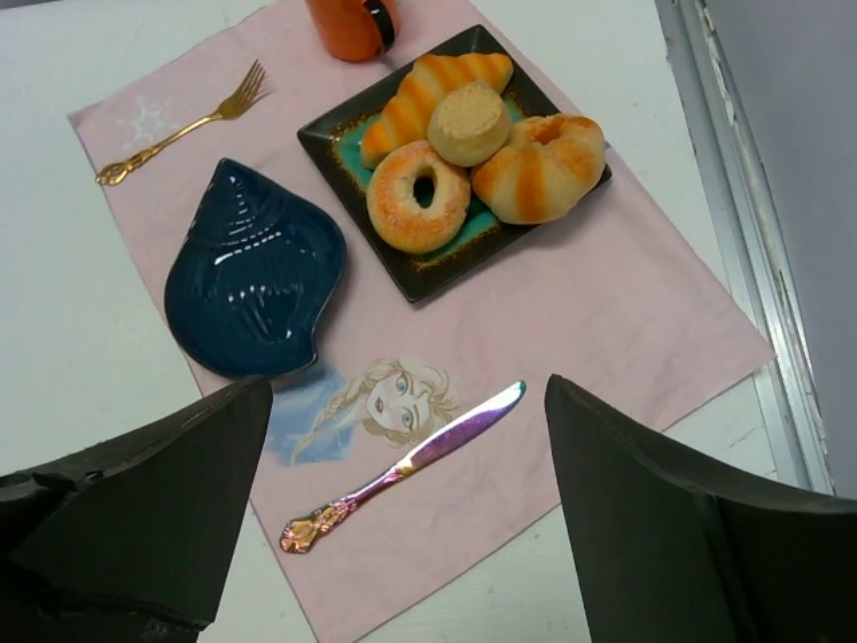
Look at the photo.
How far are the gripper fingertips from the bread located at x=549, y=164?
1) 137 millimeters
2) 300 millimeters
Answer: 2
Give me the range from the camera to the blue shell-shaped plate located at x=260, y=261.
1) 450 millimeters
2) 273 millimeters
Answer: 1
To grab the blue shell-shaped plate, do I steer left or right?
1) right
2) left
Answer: 2
